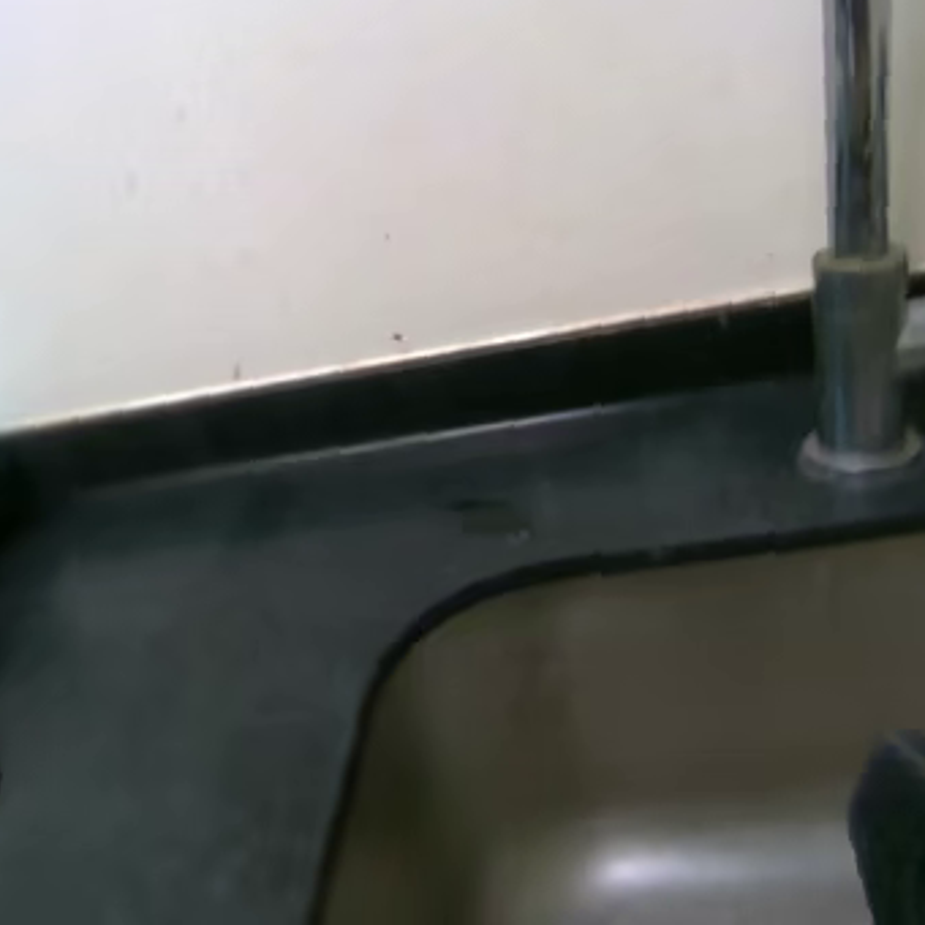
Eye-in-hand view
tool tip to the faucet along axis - 11.5 inches
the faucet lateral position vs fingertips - Right by 7.6 inches
